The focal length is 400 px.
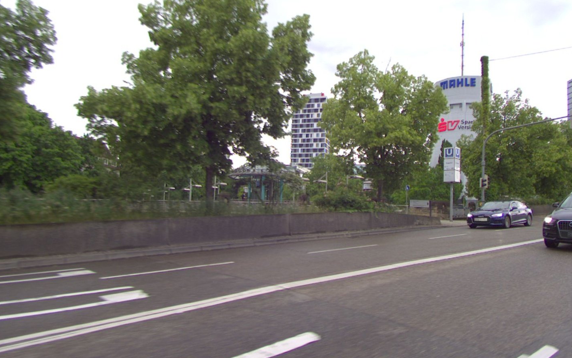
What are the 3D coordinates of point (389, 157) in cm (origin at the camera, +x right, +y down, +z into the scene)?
(554, -112, 2160)

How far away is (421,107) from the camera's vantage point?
2028 centimetres

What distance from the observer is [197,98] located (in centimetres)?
1266

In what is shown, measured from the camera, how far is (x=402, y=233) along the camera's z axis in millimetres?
16946

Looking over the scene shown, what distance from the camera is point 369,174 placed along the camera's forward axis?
20703mm

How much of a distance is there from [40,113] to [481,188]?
7215cm

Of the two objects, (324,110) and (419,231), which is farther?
(324,110)

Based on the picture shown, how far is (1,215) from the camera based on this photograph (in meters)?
10.1

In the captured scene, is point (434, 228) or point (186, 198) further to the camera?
point (434, 228)

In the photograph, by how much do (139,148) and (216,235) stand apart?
4477 millimetres

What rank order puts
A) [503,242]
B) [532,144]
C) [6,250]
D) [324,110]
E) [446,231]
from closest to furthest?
[6,250], [503,242], [446,231], [324,110], [532,144]

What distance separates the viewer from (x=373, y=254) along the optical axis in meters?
9.92

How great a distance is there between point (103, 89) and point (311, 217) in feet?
29.1

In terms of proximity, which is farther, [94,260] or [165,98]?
[165,98]

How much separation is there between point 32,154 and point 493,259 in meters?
80.0

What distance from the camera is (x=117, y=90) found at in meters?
11.7

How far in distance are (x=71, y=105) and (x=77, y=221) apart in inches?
159

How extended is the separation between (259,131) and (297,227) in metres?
4.14

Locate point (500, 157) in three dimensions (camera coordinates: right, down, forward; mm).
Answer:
(15634, -1512, 29653)

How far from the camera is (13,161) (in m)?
58.3

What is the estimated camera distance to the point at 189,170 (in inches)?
637

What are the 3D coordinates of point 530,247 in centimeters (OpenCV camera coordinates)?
(662, 177, 1095)

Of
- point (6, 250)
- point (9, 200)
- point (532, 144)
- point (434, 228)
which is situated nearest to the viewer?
point (6, 250)
